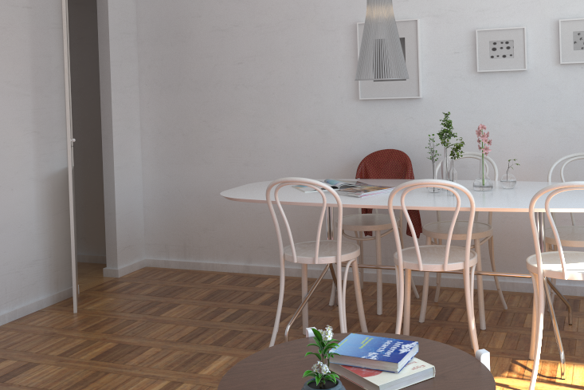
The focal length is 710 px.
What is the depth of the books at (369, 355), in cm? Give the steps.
Endpoints: (336, 346), (412, 358)
Actual size ≈ 17.9 cm
Apparent size = √((412 - 336)² + (358 - 346)²) = 77 px
Distance = focal length · actual size / apparent size = 710 · 17.9 / 77 = 165.1 cm
